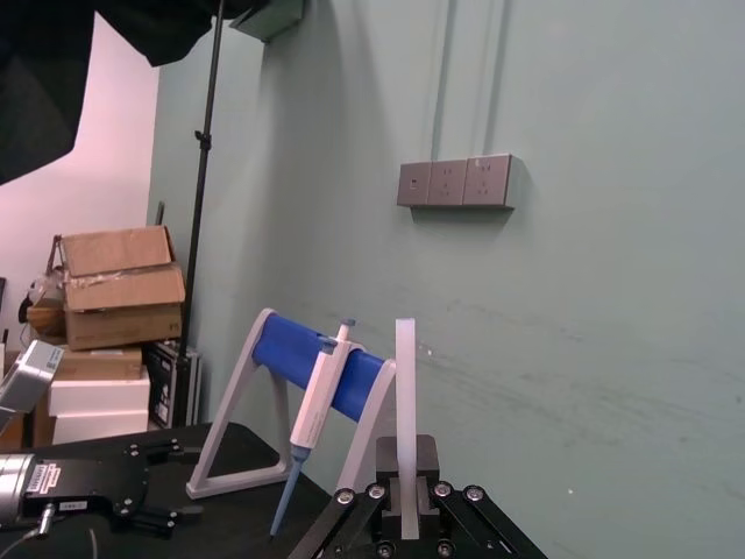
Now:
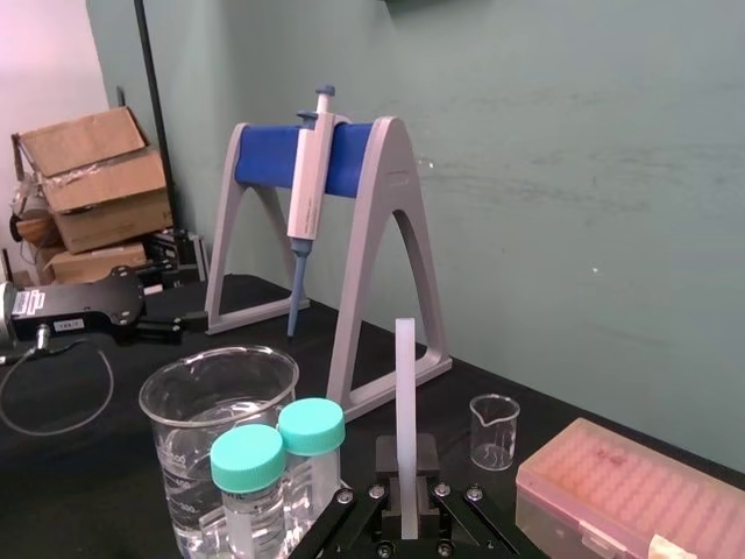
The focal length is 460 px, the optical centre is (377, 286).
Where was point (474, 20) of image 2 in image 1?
[482, 245]
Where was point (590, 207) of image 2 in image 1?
[569, 431]
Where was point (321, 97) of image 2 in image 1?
[343, 327]
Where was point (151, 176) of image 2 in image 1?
[169, 290]
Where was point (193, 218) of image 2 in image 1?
[197, 333]
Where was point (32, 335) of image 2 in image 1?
[36, 513]
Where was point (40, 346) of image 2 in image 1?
[42, 530]
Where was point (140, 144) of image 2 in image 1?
[166, 260]
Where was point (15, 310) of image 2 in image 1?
[30, 486]
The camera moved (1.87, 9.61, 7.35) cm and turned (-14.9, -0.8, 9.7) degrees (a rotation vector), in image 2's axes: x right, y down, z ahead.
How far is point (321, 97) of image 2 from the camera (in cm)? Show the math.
In image 1: (343, 327)
Lens distortion: small
Without the rotation = (343, 327) rotated by (14.9, 0.8, -9.7) degrees = (346, 212)
Shift in y = 212 - 97 = 115 px
Pixels from centre = 212 - 286 = -74 px
Depth = (focal length · move down - pixels from centre · move ahead) / shift = (460 · 9.61 - (-74) · 7.35) / 115 = (4420.6 - (-543.9)) / 115 = 4964.5 / 115 = 43.2 cm
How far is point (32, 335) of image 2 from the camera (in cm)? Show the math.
In image 1: (36, 513)
Lens distortion: small
Without the rotation = (36, 513) rotated by (14.9, 0.8, -9.7) degrees = (107, 424)
Shift in y = 424 - 335 = 89 px
Pixels from centre = 424 - 286 = 138 px
Depth = (focal length · move down - pixels from centre · move ahead) / shift = (460 · 9.61 - 138 · 7.35) / 89 = (4420.6 - 1014.3) / 89 = 3406.3 / 89 = 38.3 cm
